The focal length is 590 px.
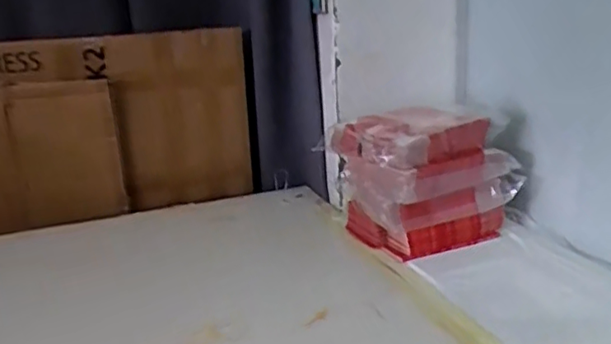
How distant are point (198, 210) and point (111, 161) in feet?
0.633

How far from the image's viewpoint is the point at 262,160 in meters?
1.266

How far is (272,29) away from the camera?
121.1 centimetres

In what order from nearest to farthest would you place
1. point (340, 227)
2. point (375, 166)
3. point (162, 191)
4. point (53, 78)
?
point (375, 166) < point (340, 227) < point (53, 78) < point (162, 191)

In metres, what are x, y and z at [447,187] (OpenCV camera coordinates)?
(0.212, 0.023, 0.880)

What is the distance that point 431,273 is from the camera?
823 millimetres

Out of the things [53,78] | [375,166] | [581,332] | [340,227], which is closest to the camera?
[581,332]

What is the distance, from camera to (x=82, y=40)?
1101mm

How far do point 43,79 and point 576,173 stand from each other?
0.963m

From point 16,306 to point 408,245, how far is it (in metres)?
0.551

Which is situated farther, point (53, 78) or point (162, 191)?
point (162, 191)

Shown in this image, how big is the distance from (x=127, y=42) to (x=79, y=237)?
0.385 meters

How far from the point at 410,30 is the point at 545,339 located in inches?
24.22

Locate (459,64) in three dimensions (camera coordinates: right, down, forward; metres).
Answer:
(0.286, -0.200, 1.096)

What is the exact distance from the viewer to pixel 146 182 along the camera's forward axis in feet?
4.122

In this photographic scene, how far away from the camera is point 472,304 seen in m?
0.728

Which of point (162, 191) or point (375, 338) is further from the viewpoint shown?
point (162, 191)

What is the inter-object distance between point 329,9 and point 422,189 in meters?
0.388

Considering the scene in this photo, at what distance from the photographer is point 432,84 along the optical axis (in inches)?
44.30

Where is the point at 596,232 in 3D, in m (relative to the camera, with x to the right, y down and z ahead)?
(0.416, 0.087, 0.842)

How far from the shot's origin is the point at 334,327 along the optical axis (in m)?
0.703

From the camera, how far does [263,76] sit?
4.244 feet

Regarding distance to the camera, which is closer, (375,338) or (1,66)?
(375,338)
